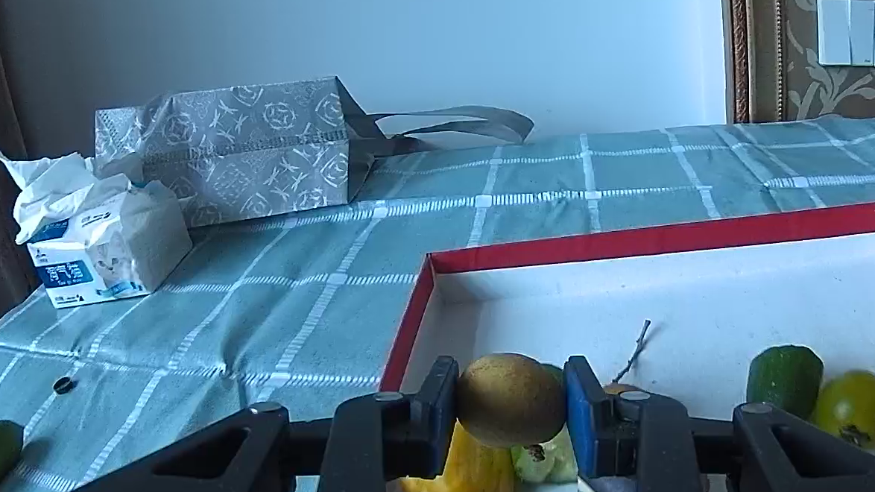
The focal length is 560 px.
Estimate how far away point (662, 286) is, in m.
0.312
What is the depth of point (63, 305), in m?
0.388
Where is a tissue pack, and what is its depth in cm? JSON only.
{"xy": [116, 249], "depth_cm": 36.6}
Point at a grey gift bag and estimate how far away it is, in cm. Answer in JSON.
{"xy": [274, 148], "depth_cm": 48.8}
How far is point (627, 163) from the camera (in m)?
0.511
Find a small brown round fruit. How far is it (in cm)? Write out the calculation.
Position in the image: (510, 400)
Opposite edges: (510, 353), (510, 446)
Size in the image = 446 - 353 = 93 px
Physical size ≈ 2.4 cm
Distance = focal length × physical size / size in the image = 560 × 2.4 / 93 = 14.5 cm
